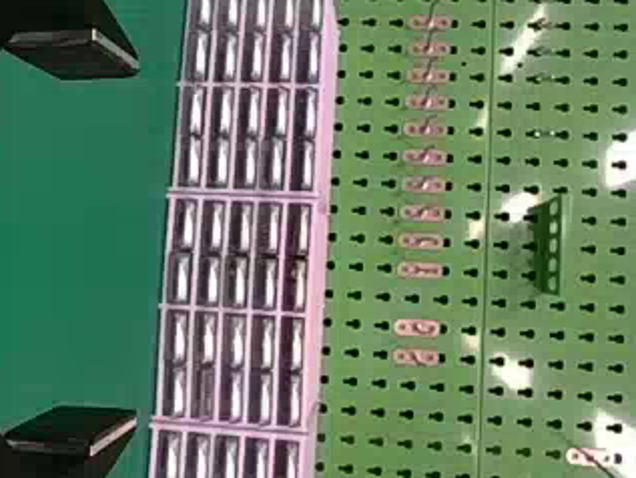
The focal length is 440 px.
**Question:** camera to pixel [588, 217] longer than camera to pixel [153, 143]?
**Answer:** yes

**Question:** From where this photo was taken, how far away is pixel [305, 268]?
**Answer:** 61.7cm

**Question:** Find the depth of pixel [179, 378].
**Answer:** 62.8cm

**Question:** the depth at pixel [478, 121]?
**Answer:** 74.8cm

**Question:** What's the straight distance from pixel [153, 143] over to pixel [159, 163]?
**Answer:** 3.0cm

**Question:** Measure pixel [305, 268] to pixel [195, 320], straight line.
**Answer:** 17.5cm

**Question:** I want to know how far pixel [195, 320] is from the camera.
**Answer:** 63.1cm

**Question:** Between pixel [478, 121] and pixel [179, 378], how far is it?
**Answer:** 64.0cm

